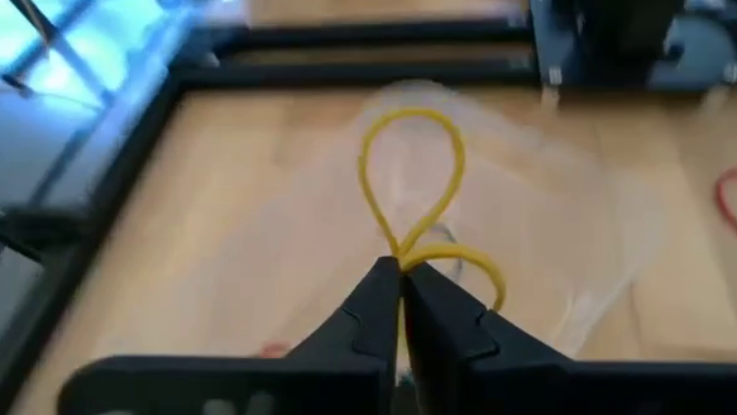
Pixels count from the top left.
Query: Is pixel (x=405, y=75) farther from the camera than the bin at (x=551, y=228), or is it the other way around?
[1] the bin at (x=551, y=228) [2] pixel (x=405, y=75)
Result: [2]
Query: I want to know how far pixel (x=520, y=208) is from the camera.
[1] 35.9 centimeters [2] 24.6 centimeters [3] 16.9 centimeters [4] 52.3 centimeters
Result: [2]
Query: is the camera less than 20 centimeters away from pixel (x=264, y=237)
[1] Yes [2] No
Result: [2]
